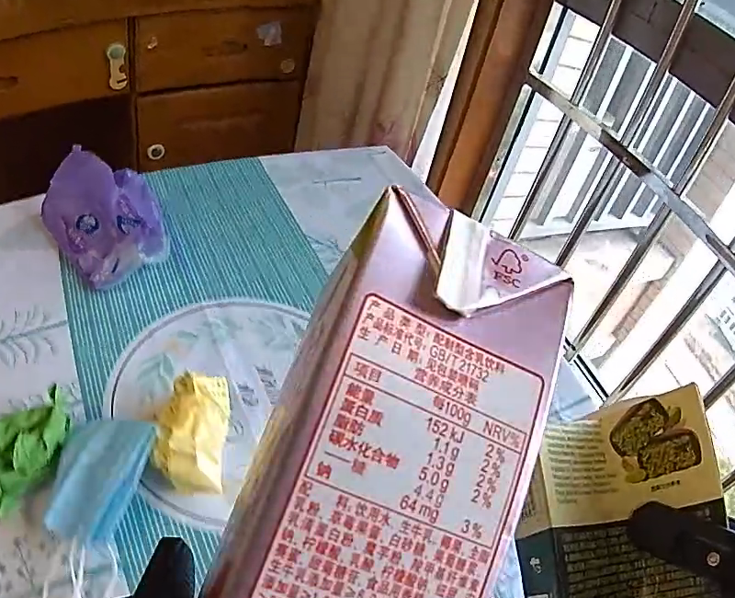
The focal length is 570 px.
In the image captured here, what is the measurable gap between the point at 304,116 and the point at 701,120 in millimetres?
742

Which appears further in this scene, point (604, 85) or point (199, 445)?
point (604, 85)

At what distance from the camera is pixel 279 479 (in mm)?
71

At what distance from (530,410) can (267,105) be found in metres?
1.106

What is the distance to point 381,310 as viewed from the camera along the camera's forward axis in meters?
0.083

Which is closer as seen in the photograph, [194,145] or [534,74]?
[534,74]

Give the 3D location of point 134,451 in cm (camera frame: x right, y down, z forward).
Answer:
(-14.0, 8.9, 31.2)

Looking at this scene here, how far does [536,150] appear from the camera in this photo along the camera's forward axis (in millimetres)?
999

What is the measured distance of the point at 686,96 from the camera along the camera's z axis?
2.264 ft

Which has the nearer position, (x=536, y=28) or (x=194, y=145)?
(x=536, y=28)

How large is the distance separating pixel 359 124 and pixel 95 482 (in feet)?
2.582

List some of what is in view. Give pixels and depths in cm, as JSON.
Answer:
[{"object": "purple plastic bag", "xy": [105, 219], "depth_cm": 46.1}, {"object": "blue face mask", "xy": [102, 478], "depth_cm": 30.2}, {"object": "tall drink carton", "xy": [341, 523], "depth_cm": 7.0}, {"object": "crumpled yellow paper", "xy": [194, 441], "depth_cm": 32.3}, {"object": "crumpled green paper", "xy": [10, 446], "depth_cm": 29.3}]

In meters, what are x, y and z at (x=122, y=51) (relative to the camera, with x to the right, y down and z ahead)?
(-0.398, -0.449, 0.852)

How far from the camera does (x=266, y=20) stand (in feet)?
3.112

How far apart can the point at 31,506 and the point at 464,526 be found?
33.8 centimetres

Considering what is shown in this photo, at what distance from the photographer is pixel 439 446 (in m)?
0.077

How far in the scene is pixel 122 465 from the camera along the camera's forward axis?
30.6cm

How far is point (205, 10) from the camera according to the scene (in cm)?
87.8
